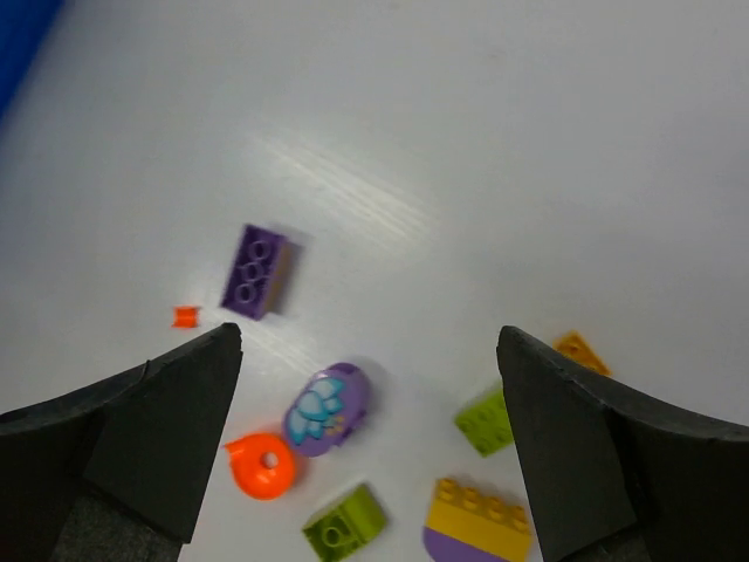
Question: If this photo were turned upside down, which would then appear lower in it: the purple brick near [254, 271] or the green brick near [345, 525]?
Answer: the purple brick

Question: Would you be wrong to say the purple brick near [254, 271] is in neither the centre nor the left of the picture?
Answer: yes

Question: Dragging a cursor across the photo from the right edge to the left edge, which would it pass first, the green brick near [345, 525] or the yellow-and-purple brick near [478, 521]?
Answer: the yellow-and-purple brick

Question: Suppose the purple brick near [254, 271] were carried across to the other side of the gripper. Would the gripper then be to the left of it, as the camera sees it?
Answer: yes

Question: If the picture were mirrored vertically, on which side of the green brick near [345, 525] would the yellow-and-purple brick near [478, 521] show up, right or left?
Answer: right

